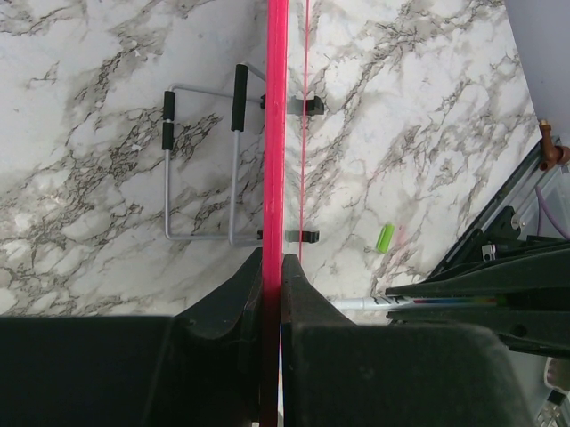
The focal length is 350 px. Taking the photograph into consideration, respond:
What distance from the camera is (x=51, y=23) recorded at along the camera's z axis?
0.29 meters

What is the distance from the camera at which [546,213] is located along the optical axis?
0.72m

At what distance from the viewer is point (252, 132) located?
38.8cm

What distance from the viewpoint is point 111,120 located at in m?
0.32

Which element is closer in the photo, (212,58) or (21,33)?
(21,33)

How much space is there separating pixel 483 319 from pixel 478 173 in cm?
45.5

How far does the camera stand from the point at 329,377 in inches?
1.21

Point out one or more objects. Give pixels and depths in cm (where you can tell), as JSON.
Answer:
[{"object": "green marker cap", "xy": [384, 238], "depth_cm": 49.9}, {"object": "wire stand", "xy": [167, 135]}]

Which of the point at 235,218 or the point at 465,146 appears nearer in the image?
the point at 235,218

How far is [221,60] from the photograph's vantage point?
361 millimetres

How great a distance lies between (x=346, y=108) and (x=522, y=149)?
43.5cm

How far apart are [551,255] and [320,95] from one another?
30.5cm

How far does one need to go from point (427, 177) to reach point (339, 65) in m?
0.22

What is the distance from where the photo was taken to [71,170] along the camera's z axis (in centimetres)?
30.7

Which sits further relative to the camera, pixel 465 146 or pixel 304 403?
pixel 465 146

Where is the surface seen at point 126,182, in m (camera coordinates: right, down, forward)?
(-0.152, -0.033, 0.330)

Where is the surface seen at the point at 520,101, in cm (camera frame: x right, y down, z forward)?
(43.8, -21.8, 64.7)

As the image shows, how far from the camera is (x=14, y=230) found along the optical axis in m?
0.29
